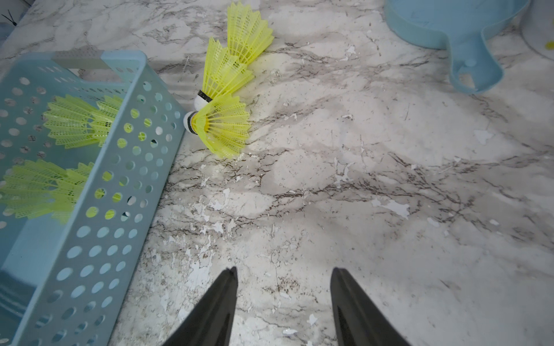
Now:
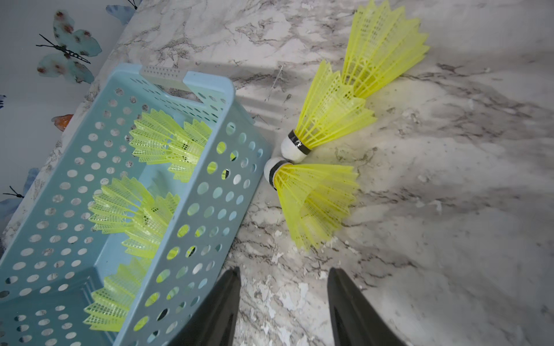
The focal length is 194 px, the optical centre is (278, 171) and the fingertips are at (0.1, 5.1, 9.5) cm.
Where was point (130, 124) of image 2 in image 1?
[42, 109]
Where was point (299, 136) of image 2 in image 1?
[208, 94]
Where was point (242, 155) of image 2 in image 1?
[161, 111]
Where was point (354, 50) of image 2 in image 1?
[235, 33]
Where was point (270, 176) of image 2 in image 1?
[188, 122]
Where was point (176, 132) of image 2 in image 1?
[96, 112]
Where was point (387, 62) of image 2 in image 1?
[256, 42]
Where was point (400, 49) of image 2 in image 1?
[263, 34]
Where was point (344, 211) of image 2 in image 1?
[245, 136]
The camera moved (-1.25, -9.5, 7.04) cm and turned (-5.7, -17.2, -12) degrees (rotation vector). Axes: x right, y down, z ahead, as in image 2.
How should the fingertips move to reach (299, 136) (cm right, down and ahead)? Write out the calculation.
In image 1: (208, 94)
Lens distortion: small
With the camera's turn undone = (208, 94) rotated by (5.7, 17.2, 12) degrees = (286, 68)
Disparity in y = 68 - 136 = -68 px
Pixels from centre = 68 - 171 = -103 px
Depth = (focal length × move down - pixels from centre × move ahead) / disparity = (194 × (-9.5) - (-103) × 7.04) / (-68) = (-1843 - (-725.12)) / (-68) = -1117.88 / (-68) = 16.4 cm
Right of the camera ≈ 1.9 cm
Down from the camera ≈ -2.8 cm
Offset = (right, down, depth) - fingertips = (1.9, -2.8, 16.4) - (0.1, 5.1, 9.5) = (1.8, -7.9, 6.9) cm
Between the fingers? no
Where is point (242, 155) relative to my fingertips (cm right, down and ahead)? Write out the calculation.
In image 1: (161, 111)
Lens distortion: small
With the camera's turn undone = (161, 111) rotated by (5.7, 17.2, 12) degrees = (242, 81)
Disparity in y = 81 - 155 = -74 px
Pixels from centre = 81 - 171 = -90 px
Depth = (focal length × move down - pixels from centre × move ahead) / disparity = (194 × (-9.5) - (-90) × 7.04) / (-74) = (-1843 - (-633.6)) / (-74) = -1209.4 / (-74) = 16.3 cm
Right of the camera = (x - centre x) × depth / focal length = (242 - 278) × 16.3 / 194 = -3.0 cm
Down from the camera = (y - centre y) × depth / focal length = (155 - 171) × 16.3 / 194 = -1.3 cm
Offset = (right, down, depth) - fingertips = (-3.0, -1.3, 16.3) - (0.1, 5.1, 9.5) = (-3.1, -6.4, 6.8) cm
Between the fingers? no
